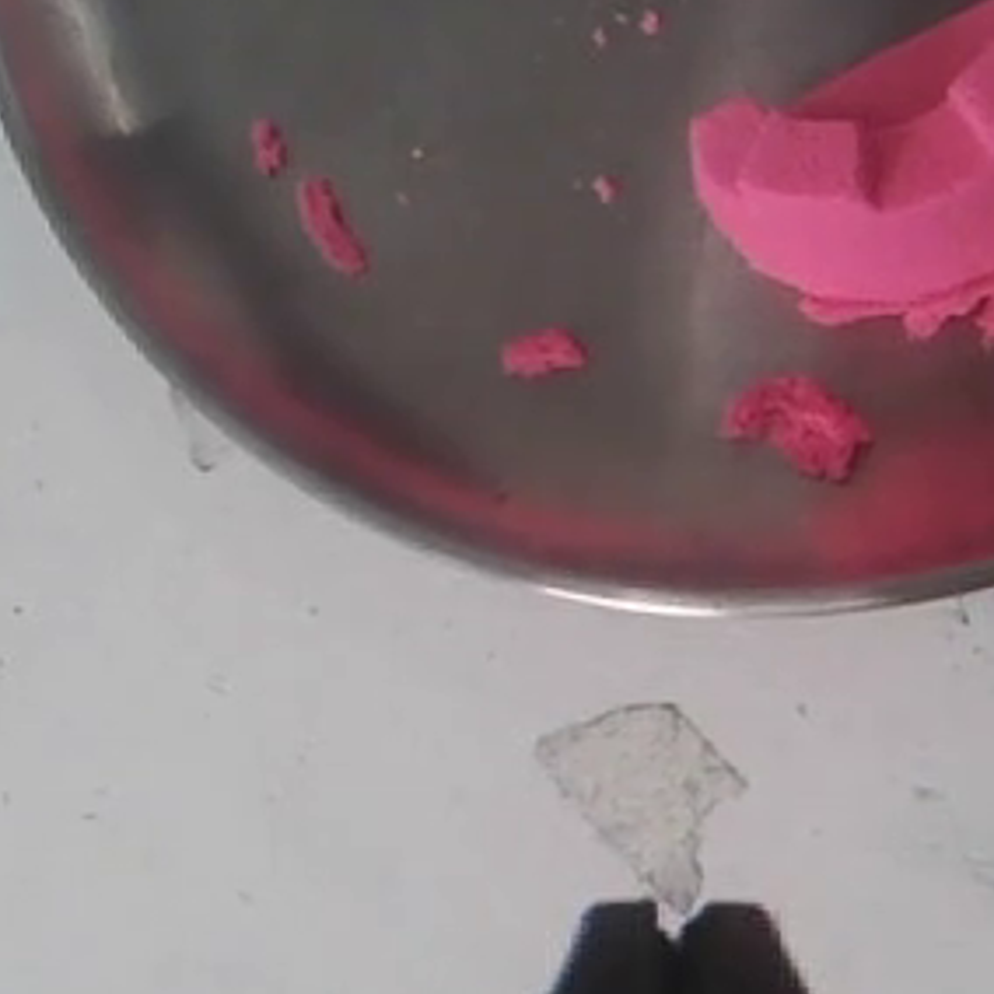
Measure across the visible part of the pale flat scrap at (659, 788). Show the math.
Real span ≈ 2.2 cm
Edge pixels: (599, 841), (713, 742)
Apparent span = √((713 - 599)² + (841 - 742)²) = 151 px
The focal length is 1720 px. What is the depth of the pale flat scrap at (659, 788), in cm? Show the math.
Distance from the camera = focal length · real span / apparent span = 1720 · 2.2 / 151 = 25.1 cm
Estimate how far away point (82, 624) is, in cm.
27.0
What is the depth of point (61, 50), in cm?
26.2
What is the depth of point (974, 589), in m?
0.212
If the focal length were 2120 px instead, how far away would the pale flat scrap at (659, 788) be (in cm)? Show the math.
Distance from the camera = focal length · real span / apparent span = 2120 · 2.2 / 151 = 30.9 cm
